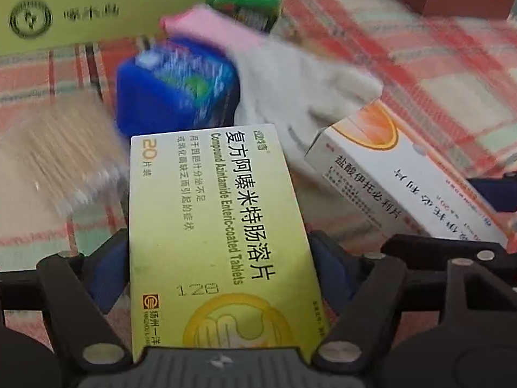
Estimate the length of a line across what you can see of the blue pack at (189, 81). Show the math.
Physical size ≈ 7.1 cm
Endpoints: (116, 91), (237, 76)
Apparent size = √((237 − 116)² + (91 − 76)²) = 122 px
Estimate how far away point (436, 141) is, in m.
0.298
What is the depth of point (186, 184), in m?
0.158
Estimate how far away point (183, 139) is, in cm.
17.3
